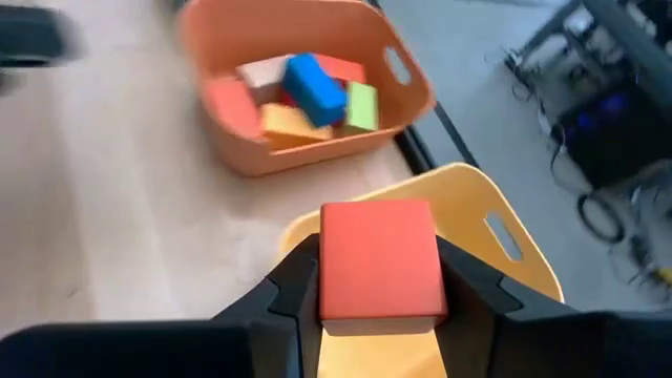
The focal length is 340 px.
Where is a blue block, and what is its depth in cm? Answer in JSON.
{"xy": [313, 89], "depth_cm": 28.9}
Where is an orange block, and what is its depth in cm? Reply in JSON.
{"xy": [381, 278], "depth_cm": 8.2}
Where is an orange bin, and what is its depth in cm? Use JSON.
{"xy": [236, 32], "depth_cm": 30.2}
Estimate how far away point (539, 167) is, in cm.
184.7
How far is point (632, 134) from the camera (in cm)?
173.4
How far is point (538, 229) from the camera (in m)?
1.625
